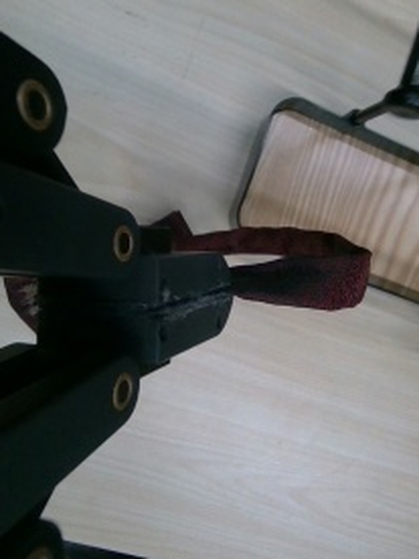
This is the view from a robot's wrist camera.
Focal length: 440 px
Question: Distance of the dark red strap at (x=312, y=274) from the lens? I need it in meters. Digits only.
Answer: 0.127

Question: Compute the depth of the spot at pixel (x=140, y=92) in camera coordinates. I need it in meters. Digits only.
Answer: 0.284

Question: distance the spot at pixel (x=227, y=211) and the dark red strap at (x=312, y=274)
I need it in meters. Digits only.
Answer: 0.180

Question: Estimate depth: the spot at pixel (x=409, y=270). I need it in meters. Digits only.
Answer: 0.316

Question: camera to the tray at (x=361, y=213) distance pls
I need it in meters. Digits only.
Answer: 0.305

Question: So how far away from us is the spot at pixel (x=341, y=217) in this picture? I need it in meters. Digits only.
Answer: 0.303

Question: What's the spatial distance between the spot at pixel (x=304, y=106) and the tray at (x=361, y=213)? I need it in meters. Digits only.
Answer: 0.085

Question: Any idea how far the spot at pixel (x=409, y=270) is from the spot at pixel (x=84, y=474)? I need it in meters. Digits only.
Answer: 0.267

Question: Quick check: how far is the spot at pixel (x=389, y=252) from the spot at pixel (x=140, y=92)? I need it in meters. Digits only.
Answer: 0.206

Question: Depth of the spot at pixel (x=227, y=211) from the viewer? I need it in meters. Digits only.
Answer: 0.301

